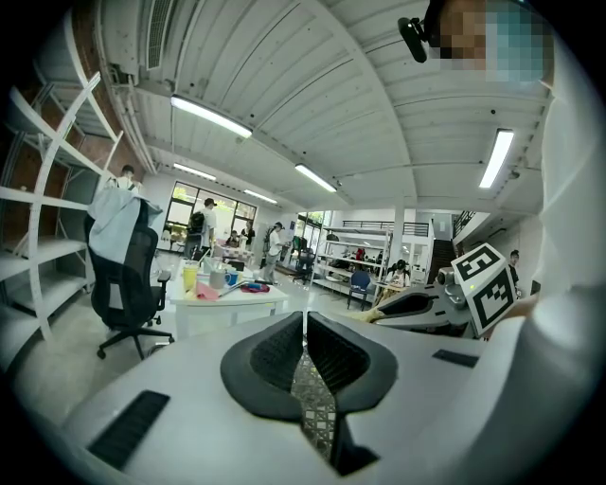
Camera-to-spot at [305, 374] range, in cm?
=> The depth is 38.5 centimeters.
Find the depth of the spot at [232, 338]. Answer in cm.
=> Roughly 6.2 centimeters from the viewpoint.
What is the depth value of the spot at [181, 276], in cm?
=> I'd say 66.1 centimeters.
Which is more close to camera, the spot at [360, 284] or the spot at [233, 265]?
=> The spot at [233, 265], I think.
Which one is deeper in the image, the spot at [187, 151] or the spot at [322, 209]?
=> Farther: the spot at [322, 209]
